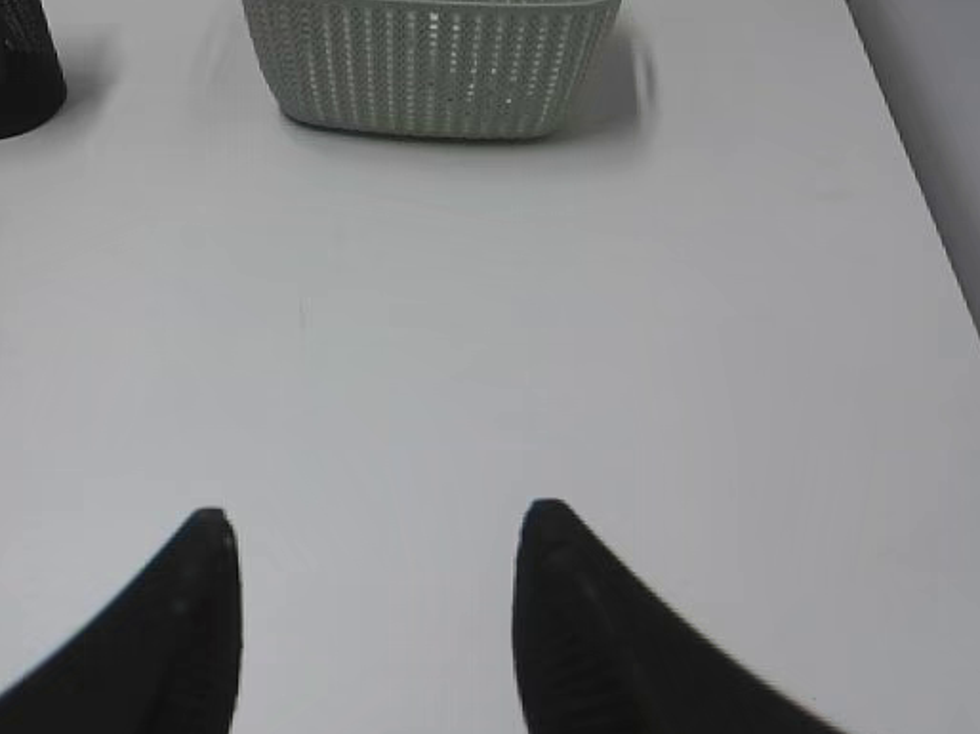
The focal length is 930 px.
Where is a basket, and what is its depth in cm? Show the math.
Pixel: (408, 48)
Opposite edges: (256, 50), (595, 50)
Apparent size = 595 − 256 = 339 px
Actual size ≈ 18.1 cm
Depth = focal length × actual size ÷ apparent size = 930 × 18.1 ÷ 339 = 49.7 cm
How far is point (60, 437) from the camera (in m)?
0.41
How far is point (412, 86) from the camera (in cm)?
50.5
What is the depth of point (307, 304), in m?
0.46
